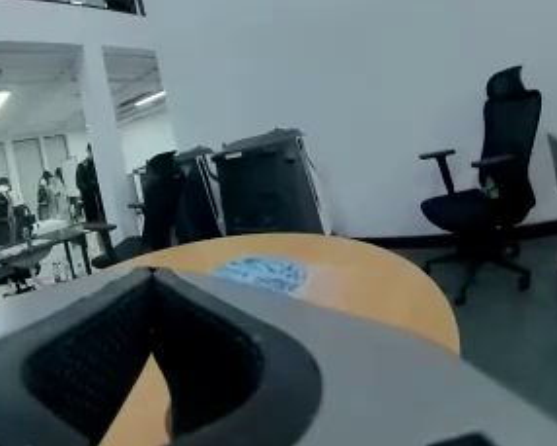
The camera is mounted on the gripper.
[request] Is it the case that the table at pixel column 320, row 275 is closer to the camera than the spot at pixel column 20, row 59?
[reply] yep
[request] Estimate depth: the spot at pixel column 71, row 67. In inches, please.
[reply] Close to 97.4 in.
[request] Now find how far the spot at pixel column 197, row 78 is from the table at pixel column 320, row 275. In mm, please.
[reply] I'd say 2366 mm.
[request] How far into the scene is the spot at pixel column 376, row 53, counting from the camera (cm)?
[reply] Close to 188.2 cm.
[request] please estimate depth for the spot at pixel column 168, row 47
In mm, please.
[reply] The depth is 2456 mm.
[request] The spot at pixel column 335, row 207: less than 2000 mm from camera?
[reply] nope
